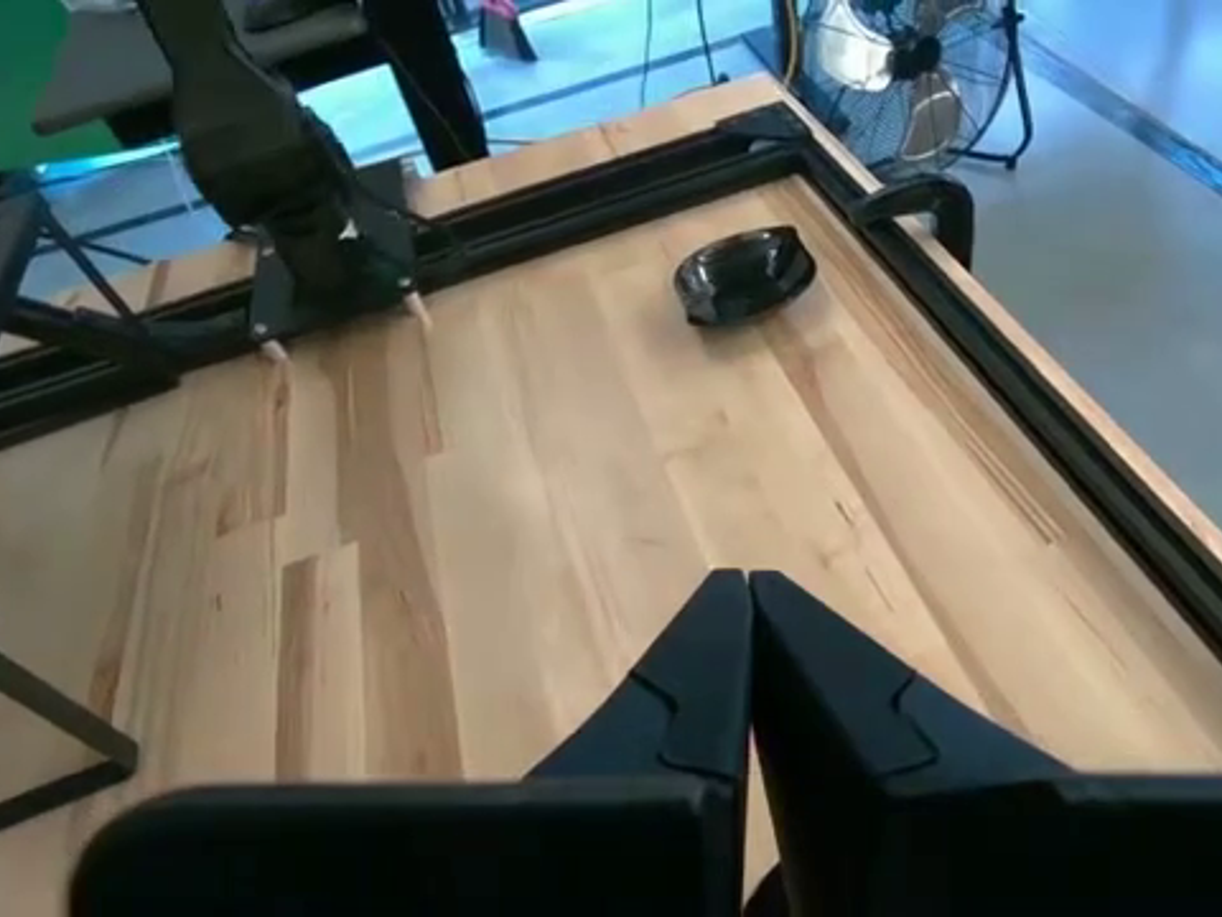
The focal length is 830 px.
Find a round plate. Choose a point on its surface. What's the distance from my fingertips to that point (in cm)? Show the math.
Where the fingertips would meet: at (756, 601), depth ≈ 10.9 cm
Round plate: at (744, 271), depth ≈ 53.4 cm
Forward = object depth − fingertip depth = 53.4 − 10.9 = 42.5 cm
Right of the fingertips ≈ 3.4 cm
Down from the fingertips ≈ -14.1 cm
Total distance = √(forward² + right² + down²) = √(42.5² + 3.4² + (-14.1)²) = 44.9 cm
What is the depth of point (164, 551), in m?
0.489
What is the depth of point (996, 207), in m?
2.038
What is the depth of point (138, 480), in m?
0.538
